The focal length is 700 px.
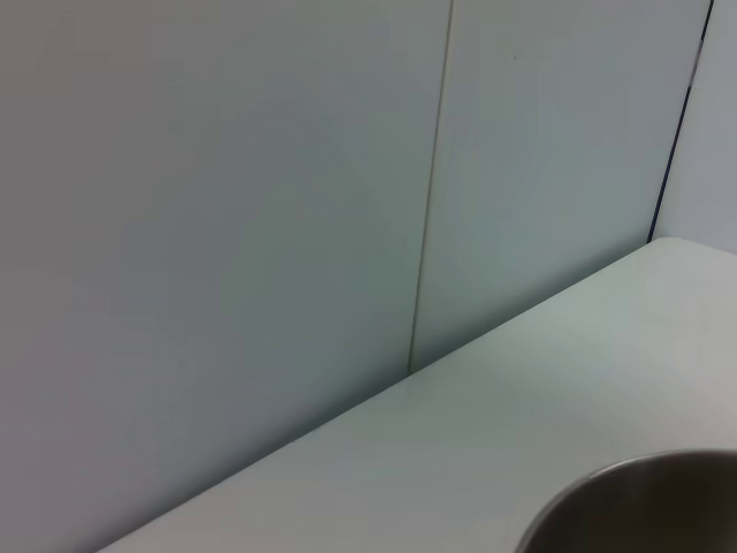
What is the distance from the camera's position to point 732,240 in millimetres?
729

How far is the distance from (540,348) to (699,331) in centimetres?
14.8

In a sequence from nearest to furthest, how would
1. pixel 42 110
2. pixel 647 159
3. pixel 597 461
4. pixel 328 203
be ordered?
1. pixel 42 110
2. pixel 328 203
3. pixel 597 461
4. pixel 647 159

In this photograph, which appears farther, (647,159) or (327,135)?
(647,159)

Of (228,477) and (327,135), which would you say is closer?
(327,135)

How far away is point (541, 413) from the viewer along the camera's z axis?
0.47 metres

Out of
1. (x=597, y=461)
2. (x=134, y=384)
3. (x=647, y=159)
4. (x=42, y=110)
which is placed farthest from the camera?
(x=647, y=159)

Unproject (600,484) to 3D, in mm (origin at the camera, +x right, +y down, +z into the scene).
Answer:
(95, 82, 281)

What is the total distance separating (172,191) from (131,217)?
0.02m

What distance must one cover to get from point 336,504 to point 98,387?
0.14 metres

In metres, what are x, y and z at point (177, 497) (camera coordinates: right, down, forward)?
(-0.100, 0.119, 0.386)

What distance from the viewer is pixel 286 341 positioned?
40.2cm

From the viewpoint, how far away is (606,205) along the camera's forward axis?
66.2cm

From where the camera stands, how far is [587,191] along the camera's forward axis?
2.042 feet

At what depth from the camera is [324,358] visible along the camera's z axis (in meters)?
0.43

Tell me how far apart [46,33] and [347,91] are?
15.4cm

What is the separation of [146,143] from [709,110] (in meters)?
0.61

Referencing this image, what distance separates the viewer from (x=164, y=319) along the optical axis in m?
0.33

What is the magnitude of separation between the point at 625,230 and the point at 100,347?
1.867 feet

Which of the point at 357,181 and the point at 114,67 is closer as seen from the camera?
the point at 114,67

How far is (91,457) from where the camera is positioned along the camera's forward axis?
1.093 ft

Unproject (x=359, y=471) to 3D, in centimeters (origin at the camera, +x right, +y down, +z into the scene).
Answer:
(-0.1, 11.2, 40.8)

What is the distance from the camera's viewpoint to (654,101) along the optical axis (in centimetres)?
65.5
